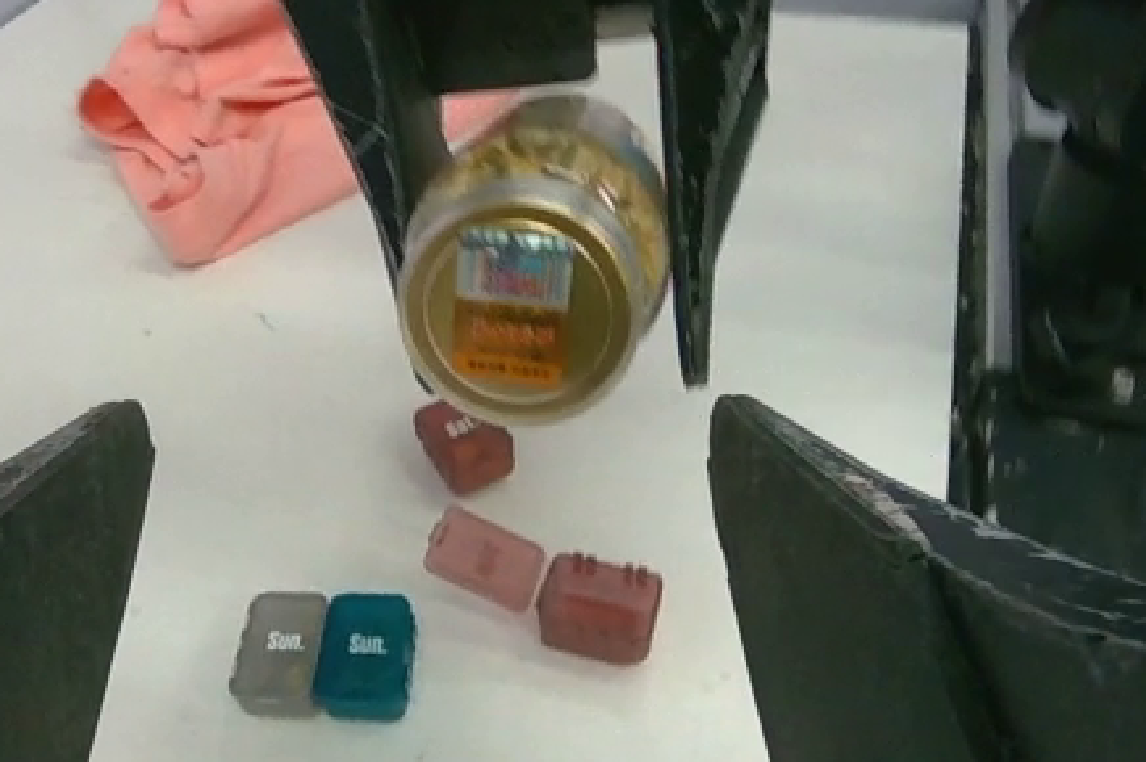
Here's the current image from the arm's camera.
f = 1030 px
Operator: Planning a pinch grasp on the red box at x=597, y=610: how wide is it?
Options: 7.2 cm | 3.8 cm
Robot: 3.8 cm
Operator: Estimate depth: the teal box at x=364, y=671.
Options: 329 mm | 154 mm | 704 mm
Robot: 329 mm
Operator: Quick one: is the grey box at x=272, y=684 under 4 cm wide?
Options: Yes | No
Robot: Yes
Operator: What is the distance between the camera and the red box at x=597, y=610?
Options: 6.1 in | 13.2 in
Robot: 13.2 in
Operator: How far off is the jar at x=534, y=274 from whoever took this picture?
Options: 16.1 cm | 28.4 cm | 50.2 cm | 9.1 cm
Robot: 16.1 cm
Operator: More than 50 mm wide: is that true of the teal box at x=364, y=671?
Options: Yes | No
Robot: No
